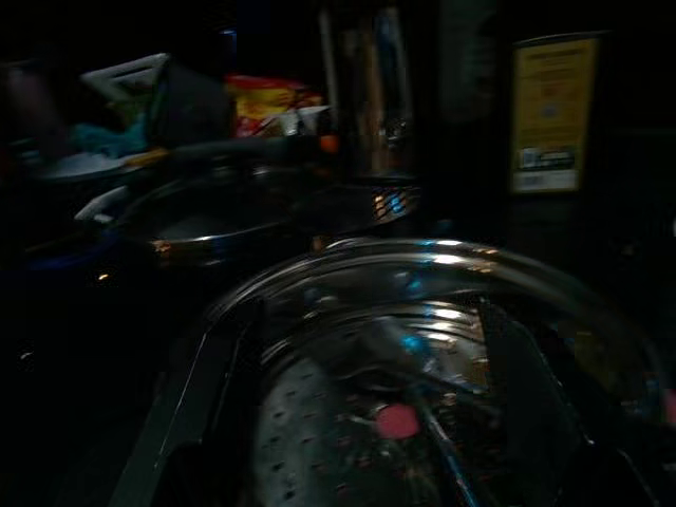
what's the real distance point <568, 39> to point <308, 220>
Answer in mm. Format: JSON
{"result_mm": 277}
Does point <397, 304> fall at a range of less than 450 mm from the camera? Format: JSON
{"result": true}
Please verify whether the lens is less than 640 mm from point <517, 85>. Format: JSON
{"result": true}
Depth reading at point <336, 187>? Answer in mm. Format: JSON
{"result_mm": 430}
